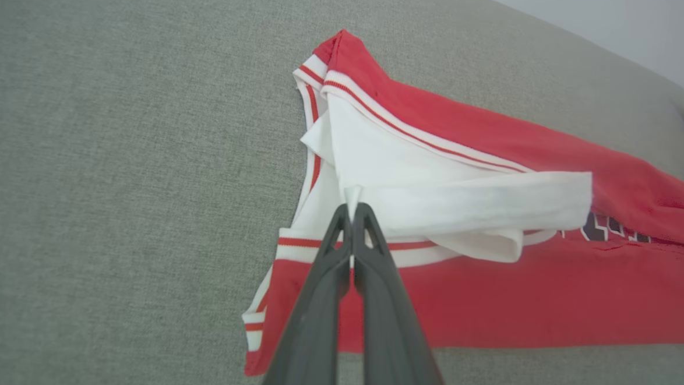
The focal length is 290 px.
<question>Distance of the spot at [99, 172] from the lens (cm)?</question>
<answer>13.7</answer>
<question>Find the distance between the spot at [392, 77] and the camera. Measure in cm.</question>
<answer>20.8</answer>
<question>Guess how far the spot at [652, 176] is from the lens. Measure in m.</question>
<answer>0.220</answer>
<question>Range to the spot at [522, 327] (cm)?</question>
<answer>16.2</answer>
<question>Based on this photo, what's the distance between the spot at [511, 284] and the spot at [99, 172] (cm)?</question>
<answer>23.5</answer>
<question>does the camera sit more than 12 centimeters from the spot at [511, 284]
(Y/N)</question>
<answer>Y</answer>
